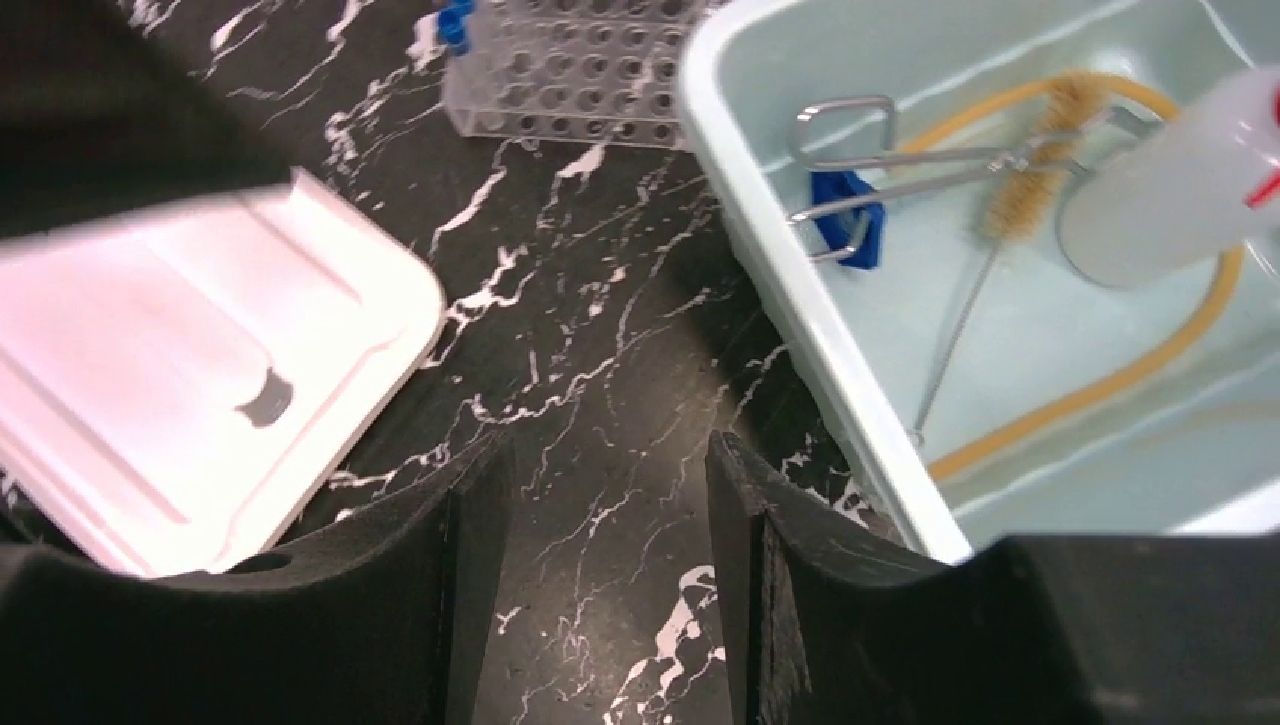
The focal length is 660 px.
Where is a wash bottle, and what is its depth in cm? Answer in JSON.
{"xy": [1178, 182], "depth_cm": 26.0}
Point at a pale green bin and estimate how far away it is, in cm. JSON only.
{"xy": [785, 301], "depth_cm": 19.9}
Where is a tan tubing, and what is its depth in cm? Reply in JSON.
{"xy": [1147, 363], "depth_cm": 32.1}
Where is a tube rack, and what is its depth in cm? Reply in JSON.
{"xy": [574, 68], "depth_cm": 34.1}
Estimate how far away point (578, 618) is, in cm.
32.3
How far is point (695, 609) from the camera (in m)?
0.320
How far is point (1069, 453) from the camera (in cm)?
28.9
